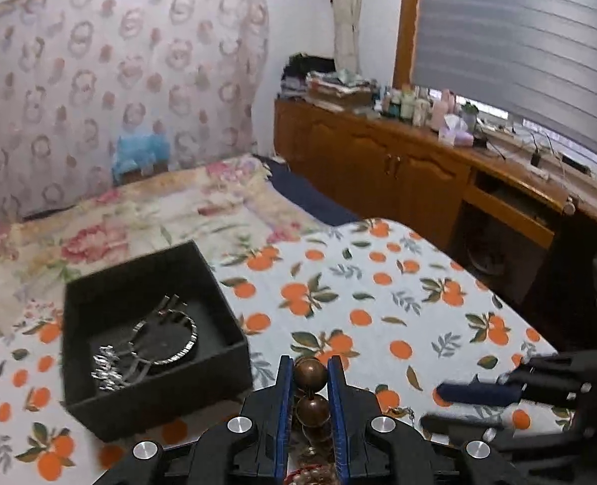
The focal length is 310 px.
**How far from the camera would you say the spot at (351,191) is?
Options: 315 centimeters | 172 centimeters**
172 centimeters

**How far from the camera would you say the spot at (473,227) is?
Options: 65 centimeters | 262 centimeters | 131 centimeters | 527 centimeters**
131 centimeters

**How far from the camera would you say the spot at (495,323) is?
Options: 27 centimeters | 17 centimeters**
27 centimeters

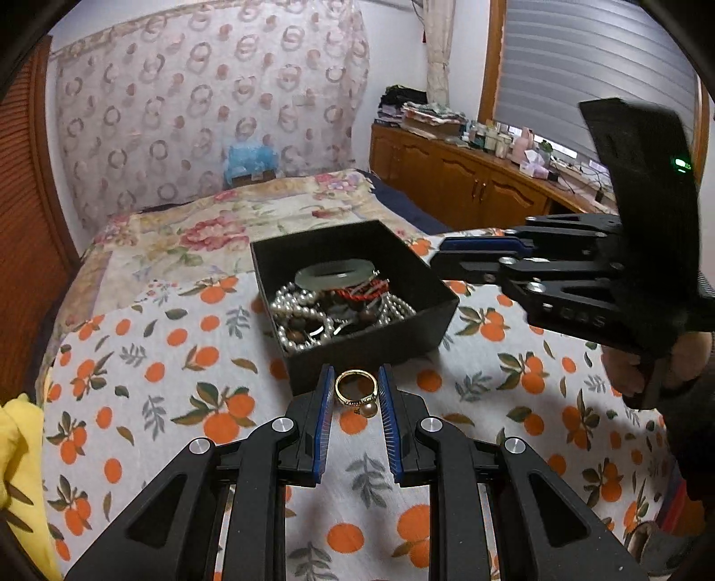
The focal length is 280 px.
**How far from the camera would you say the spot at (278,205) is?
Options: 257 centimeters | 166 centimeters | 69 centimeters | 107 centimeters**
107 centimeters

**How far from the camera would you say the spot at (499,351) is?
Options: 54 centimeters | 84 centimeters | 23 centimeters | 35 centimeters**
23 centimeters

**How far from the camera would you say the spot at (492,131) is?
Options: 210 centimeters | 135 centimeters**
135 centimeters

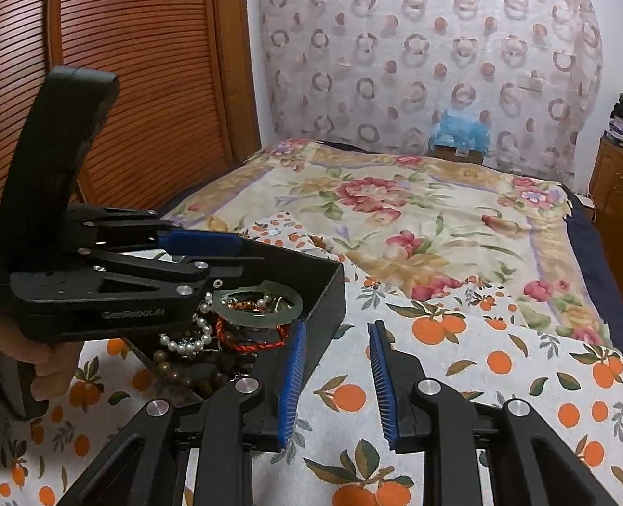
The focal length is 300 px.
**How far from the camera would you say the spot at (524,142) is?
Options: 523 centimeters | 72 centimeters | 270 centimeters | 139 centimeters**
139 centimeters

**How far from the camera would you say the spot at (331,424) is?
Options: 12 centimeters | 17 centimeters**
17 centimeters

**How far from the camera would you say the spot at (473,203) is?
Options: 34 centimeters | 90 centimeters | 56 centimeters**
90 centimeters

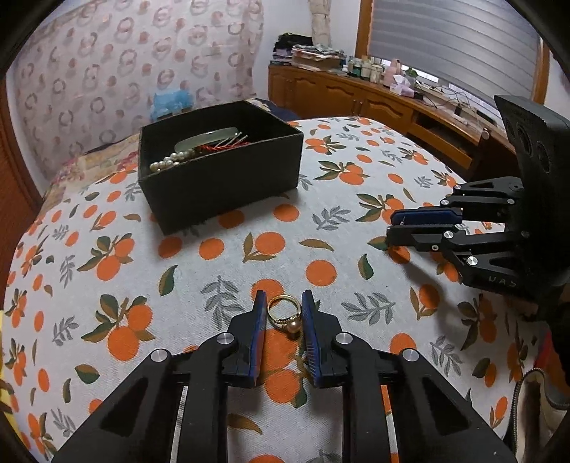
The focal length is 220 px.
**How far from the camera would you say the spot at (204,88) is?
Options: 1556 centimeters | 150 centimeters | 327 centimeters | 713 centimeters**
150 centimeters

**How far from the camera would you say the spot at (303,302) is?
Options: 6 centimeters | 4 centimeters | 20 centimeters | 11 centimeters**
11 centimeters

**How far from the camera would you say the spot at (398,391) is?
Options: 27 centimeters | 9 centimeters | 6 centimeters | 16 centimeters**
6 centimeters

